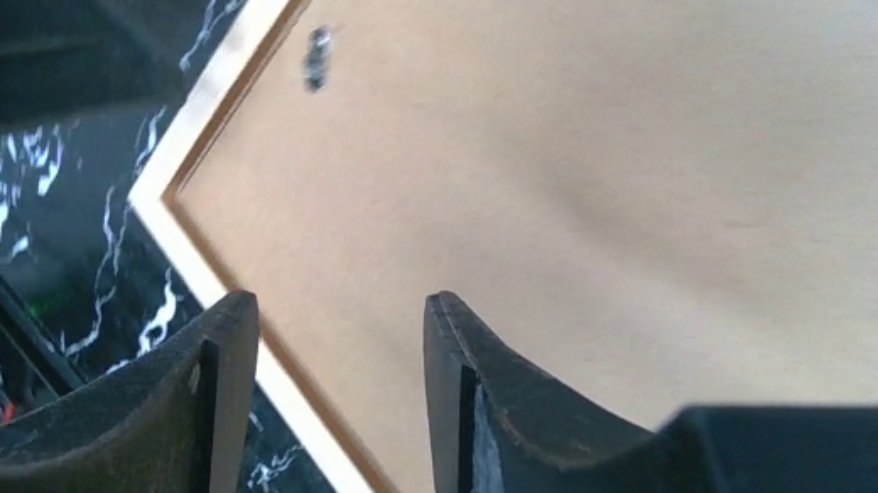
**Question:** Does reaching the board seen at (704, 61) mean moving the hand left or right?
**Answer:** right

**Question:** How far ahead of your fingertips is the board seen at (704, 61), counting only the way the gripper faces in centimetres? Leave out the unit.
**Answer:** 7.9

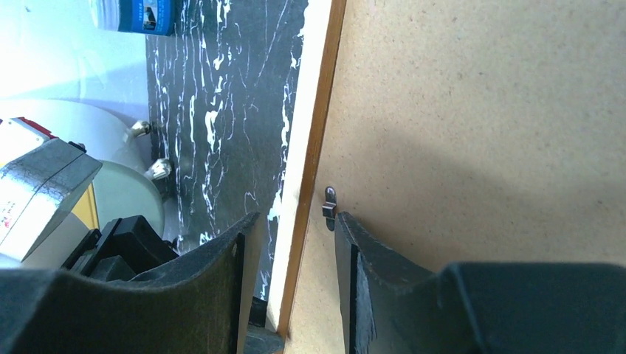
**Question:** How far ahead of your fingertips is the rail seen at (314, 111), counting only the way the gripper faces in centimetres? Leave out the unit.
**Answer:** 4.5

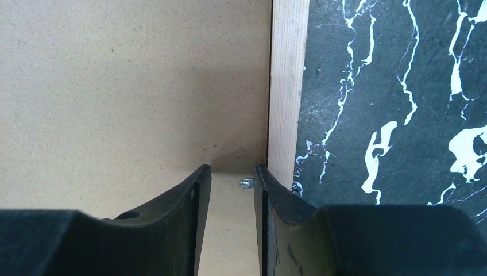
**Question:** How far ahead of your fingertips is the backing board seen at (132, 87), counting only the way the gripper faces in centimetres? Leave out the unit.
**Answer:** 2.6

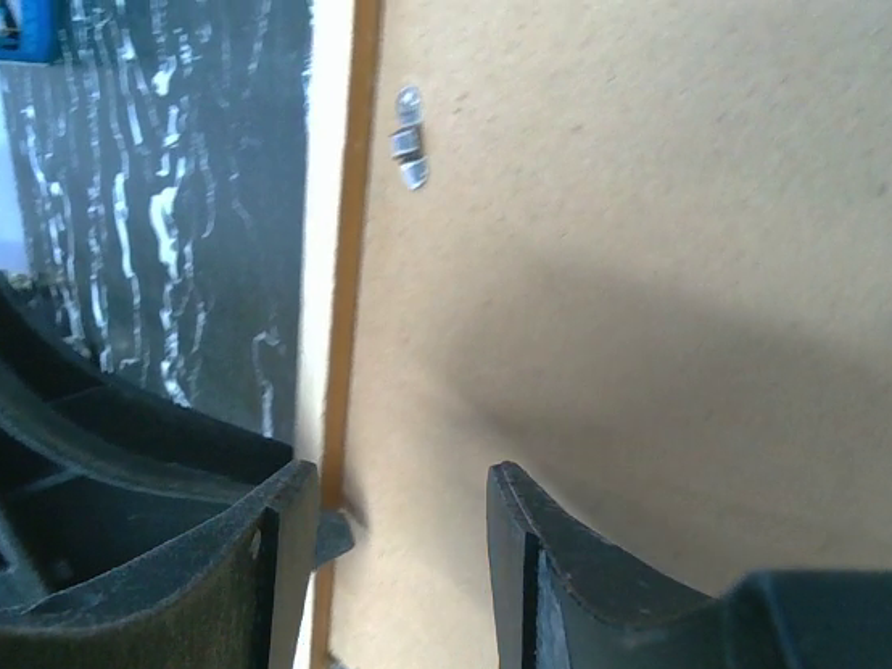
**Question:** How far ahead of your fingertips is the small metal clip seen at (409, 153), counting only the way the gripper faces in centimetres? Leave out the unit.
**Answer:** 7.0

